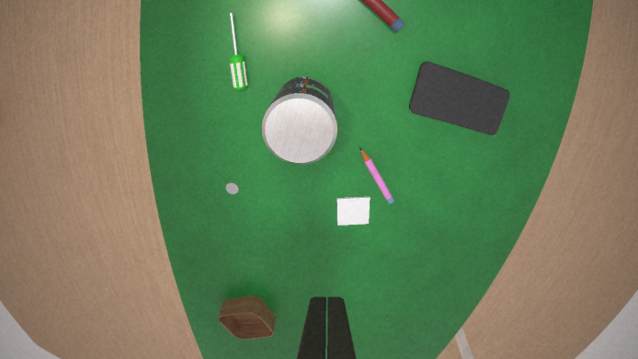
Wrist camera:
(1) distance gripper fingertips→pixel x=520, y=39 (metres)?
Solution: From the fingertips, the distance to pixel x=520, y=39 comes to 0.432 m.
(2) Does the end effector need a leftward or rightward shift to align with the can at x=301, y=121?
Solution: Relative to the gripper, the can at x=301, y=121 is on the left.
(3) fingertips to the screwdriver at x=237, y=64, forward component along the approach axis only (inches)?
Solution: Looking down the gripper's axis, the fingertips are behind the screwdriver at x=237, y=64 by 11.2 in.
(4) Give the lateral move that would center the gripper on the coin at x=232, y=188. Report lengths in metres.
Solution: The off-center distance of the coin at x=232, y=188 from the gripper centerline is 0.142 m left.
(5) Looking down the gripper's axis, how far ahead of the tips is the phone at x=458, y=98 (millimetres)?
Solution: In the gripper's forward direction, the gap from the tips to the phone at x=458, y=98 measures 300 mm.
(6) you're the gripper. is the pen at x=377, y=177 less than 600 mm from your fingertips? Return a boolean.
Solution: true
